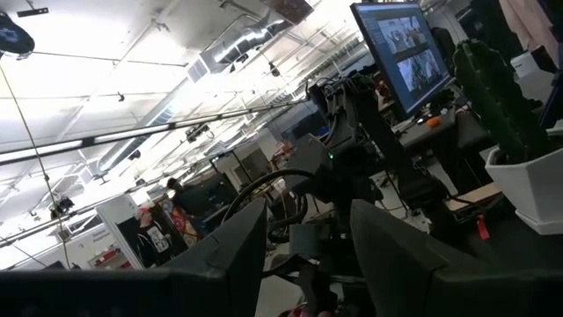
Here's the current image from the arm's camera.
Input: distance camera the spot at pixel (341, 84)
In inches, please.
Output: 21.5
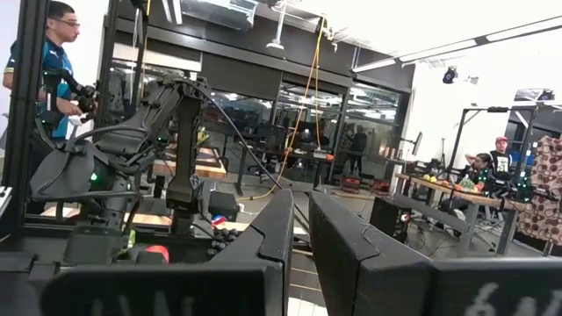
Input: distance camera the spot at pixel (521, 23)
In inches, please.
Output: 103.1
